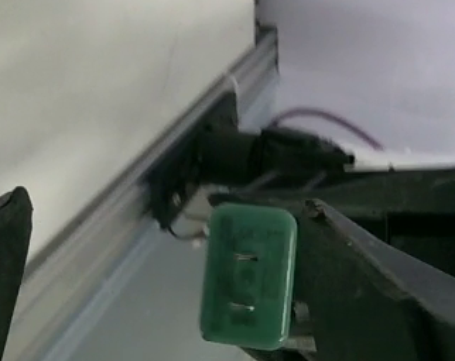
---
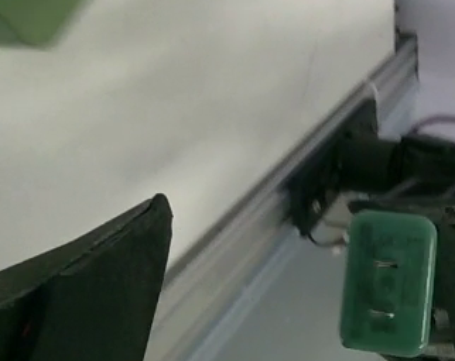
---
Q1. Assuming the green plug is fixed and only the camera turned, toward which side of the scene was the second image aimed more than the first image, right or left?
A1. left

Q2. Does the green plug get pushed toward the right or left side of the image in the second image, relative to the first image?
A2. right

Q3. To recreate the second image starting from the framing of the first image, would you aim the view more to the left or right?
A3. left

